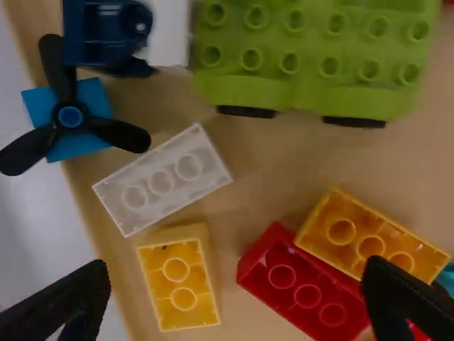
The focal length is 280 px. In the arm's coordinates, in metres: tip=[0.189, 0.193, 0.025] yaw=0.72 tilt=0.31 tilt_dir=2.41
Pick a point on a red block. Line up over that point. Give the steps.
Red block: at (306, 288)
Going straight down, the gripper lands at: (238, 218)
Gap right in the image ≈ 0.034 m
Gap up in the image ≈ -0.030 m
Image right, in the arm's axes = (cos(yaw), sin(yaw)) = (cos(0.72), sin(0.72)) = (0.752, 0.659)
Image up, in the arm's axes = (-sin(yaw), cos(yaw)) = (-0.659, 0.752)
Move = gap right × image right + gap up × image up = 0.034 × (0.752, 0.659) + (-0.030) × (-0.659, 0.752) = (0.045, 0.000) m
Target = tip + move = (0.189, 0.193) + (0.045, 0.000) = (0.234, 0.193) m
Length of the move = √(0.045² + 0.000²) = 0.045 m
Already lined up (within 0.02 m)? 0.045 ≥ 0.02, so no
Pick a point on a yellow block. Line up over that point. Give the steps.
Yellow block: at (176, 276)
Going straight down, the gripper lands at: (238, 218)
Gap right in the image ≈ -0.032 m
Gap up in the image ≈ -0.025 m
Image right, in the arm's axes = (cos(yaw), sin(yaw)) = (cos(0.72), sin(0.72)) = (0.752, 0.659)
Image up, in the arm's axes = (-sin(yaw), cos(yaw)) = (-0.659, 0.752)
Move = gap right × image right + gap up × image up = -0.032 × (0.752, 0.659) + (-0.025) × (-0.659, 0.752) = (-0.008, -0.040) m
Target = tip + move = (0.189, 0.193) + (-0.008, -0.040) = (0.181, 0.153) m
Length of the move = √((-0.008)² + (-0.040)²) = 0.041 m
Already lined up (within 0.02 m)? 0.041 ≥ 0.02, so no
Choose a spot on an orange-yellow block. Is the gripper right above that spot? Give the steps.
Orange-yellow block: at (373, 237)
Going straight down, the gripper lands at: (238, 218)
Gap right in the image ≈ 0.065 m
Gap up in the image ≈ -0.003 m
Image right, in the arm's axes = (cos(yaw), sin(yaw)) = (cos(0.72), sin(0.72)) = (0.752, 0.659)
Image up, in the arm's axes = (-sin(yaw), cos(yaw)) = (-0.659, 0.752)
Move = gap right × image right + gap up × image up = 0.065 × (0.752, 0.659) + (-0.003) × (-0.659, 0.752) = (0.051, 0.041) m
Target = tip + move = (0.189, 0.193) + (0.051, 0.041) = (0.240, 0.234) m
Length of the move = √(0.051² + 0.041²) = 0.065 m
Lined up (within 0.02 m)? 0.065 ≥ 0.02, so no
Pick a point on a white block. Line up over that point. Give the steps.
White block: at (163, 180)
Going straight down, the gripper lands at: (238, 218)
Gap right in the image ≈ -0.039 m
Gap up in the image ≈ 0.022 m
Image right, in the arm's axes = (cos(yaw), sin(yaw)) = (cos(0.72), sin(0.72)) = (0.752, 0.659)
Image up, in the arm's axes = (-sin(yaw), cos(yaw)) = (-0.659, 0.752)
Move = gap right × image right + gap up × image up = -0.039 × (0.752, 0.659) + 0.022 × (-0.659, 0.752) = (-0.044, -0.009) m
Target = tip + move = (0.189, 0.193) + (-0.044, -0.009) = (0.145, 0.184) m
Length of the move = √((-0.044)² + (-0.009)²) = 0.045 m
Already lined up (within 0.02 m)? 0.045 ≥ 0.02, so no
